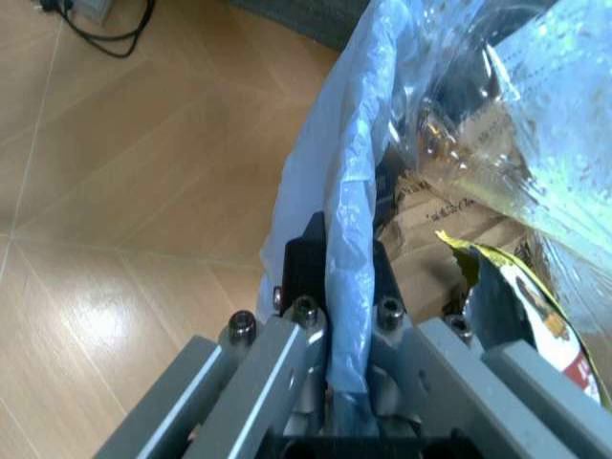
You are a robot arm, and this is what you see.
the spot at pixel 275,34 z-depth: 38 inches
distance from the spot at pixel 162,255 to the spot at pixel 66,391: 11 inches
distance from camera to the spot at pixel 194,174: 32 inches
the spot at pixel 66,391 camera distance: 25 inches
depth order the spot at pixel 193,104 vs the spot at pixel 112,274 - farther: the spot at pixel 193,104
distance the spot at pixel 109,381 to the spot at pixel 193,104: 21 inches
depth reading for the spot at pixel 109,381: 26 inches
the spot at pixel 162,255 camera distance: 29 inches
